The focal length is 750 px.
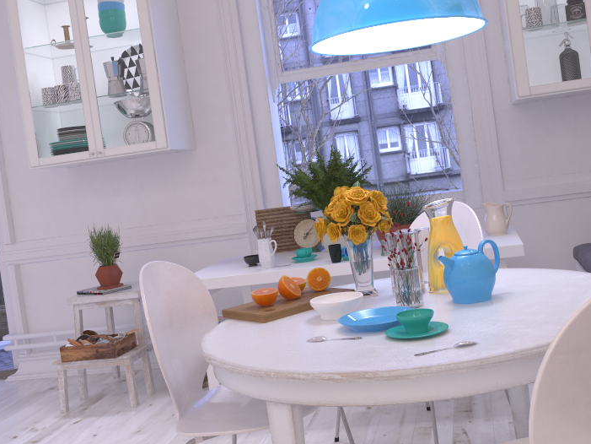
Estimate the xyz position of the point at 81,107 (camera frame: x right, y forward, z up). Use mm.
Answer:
(-1150, 4057, 616)

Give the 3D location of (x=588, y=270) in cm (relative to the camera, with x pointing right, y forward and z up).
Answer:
(133, 336, -22)

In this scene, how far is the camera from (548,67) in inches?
138

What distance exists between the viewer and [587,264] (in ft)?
11.0

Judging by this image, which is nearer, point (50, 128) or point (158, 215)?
point (50, 128)

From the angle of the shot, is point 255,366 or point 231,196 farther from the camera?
point 231,196

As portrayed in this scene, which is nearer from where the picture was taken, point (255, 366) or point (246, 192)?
point (255, 366)

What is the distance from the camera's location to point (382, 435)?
286 centimetres

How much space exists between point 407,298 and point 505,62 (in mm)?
2336

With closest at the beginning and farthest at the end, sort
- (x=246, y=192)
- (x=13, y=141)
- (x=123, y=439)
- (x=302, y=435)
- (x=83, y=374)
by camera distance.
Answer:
(x=302, y=435), (x=123, y=439), (x=83, y=374), (x=246, y=192), (x=13, y=141)

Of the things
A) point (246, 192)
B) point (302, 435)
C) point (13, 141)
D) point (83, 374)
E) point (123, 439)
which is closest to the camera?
point (302, 435)

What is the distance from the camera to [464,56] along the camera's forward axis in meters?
4.00

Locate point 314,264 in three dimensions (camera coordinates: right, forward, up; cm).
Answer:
(8, 328, -19)

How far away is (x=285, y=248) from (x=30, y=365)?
1.87 meters

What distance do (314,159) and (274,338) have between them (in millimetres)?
5784

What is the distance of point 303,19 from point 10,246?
7.39 feet

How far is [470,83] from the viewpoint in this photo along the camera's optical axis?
397 cm

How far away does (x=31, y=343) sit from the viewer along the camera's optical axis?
4.65m

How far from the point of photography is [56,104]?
409 centimetres

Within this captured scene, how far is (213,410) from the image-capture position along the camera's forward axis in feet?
6.79

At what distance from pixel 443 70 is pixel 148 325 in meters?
5.92

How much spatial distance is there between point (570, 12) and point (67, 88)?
103 inches

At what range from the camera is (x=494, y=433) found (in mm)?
2720
